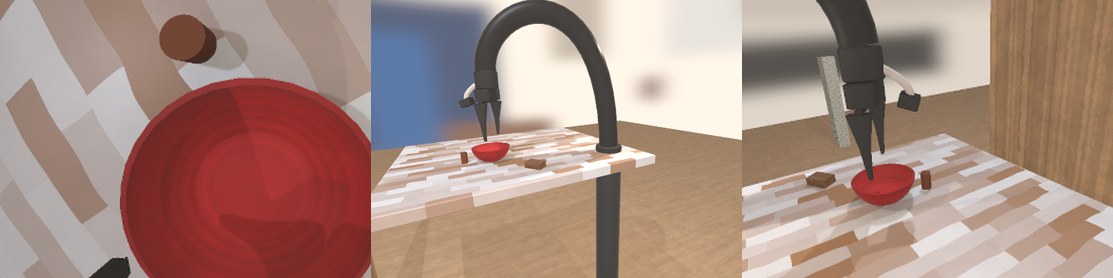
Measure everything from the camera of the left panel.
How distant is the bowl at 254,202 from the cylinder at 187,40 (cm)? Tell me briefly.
Just about 9.4 cm.
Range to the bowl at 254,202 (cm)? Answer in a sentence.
The camera is 17.9 cm from the bowl at 254,202.
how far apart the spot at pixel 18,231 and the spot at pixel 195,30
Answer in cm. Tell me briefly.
Straight line: 19.6 cm.
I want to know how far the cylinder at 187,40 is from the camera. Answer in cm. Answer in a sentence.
The camera is 14.1 cm from the cylinder at 187,40.
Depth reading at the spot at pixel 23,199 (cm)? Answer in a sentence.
It's roughly 22.2 cm from the lens.
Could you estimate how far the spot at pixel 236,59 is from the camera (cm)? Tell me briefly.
Looks like 17.1 cm.
